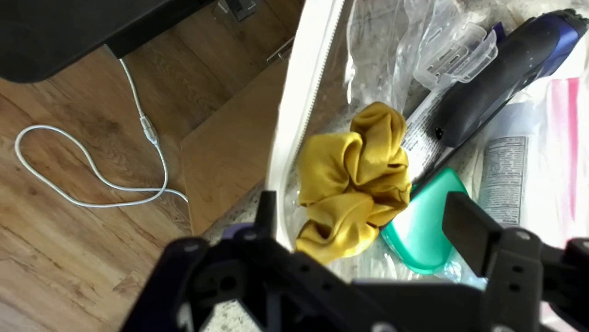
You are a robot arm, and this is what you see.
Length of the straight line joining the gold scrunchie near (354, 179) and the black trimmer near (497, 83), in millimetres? 156mm
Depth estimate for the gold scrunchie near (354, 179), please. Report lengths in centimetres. 17.8cm
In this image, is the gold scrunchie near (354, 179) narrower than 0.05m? no
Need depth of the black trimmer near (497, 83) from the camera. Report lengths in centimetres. 25.2cm
